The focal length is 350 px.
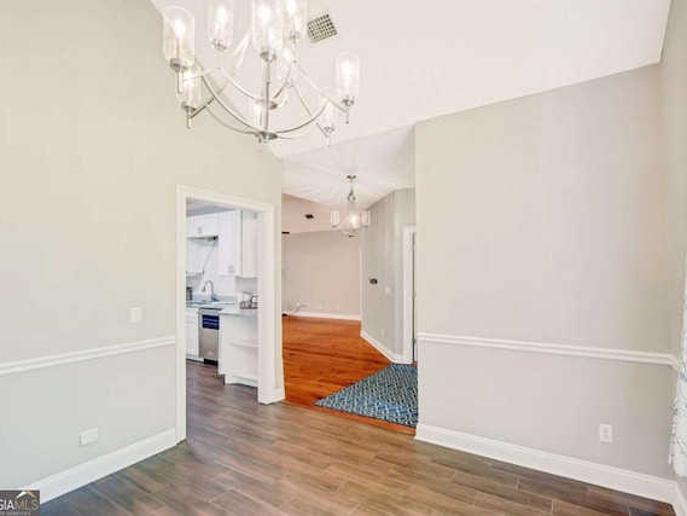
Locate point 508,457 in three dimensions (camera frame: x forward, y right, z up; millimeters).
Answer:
(2647, 1255, -1512)

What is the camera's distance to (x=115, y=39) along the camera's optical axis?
2.70 m

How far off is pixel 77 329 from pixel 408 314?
13.9 feet

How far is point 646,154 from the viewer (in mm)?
2236

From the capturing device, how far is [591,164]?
94.5 inches

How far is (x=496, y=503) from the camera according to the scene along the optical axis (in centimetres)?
218

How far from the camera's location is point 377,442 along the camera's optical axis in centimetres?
297

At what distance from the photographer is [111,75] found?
267cm

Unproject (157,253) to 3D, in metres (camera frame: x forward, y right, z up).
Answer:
(2.92, -1.53, 0.04)

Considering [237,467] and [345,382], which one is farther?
[345,382]

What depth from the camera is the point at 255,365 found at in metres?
4.60

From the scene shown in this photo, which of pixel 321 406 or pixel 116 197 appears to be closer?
pixel 116 197

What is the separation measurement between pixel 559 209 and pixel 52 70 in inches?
142

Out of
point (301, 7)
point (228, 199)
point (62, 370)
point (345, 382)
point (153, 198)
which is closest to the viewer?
point (301, 7)

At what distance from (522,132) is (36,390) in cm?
379

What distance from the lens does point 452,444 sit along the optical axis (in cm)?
287

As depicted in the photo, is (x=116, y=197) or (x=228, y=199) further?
(x=228, y=199)

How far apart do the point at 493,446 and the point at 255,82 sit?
3.65 meters

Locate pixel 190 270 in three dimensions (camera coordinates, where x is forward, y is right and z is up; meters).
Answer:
(6.35, -2.75, -0.22)

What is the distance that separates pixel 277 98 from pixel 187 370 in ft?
15.4

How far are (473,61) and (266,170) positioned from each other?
2.28 m

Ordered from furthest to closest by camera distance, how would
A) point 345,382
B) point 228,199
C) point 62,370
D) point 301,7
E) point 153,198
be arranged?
point 345,382, point 228,199, point 153,198, point 62,370, point 301,7

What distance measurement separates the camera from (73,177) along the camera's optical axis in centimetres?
245
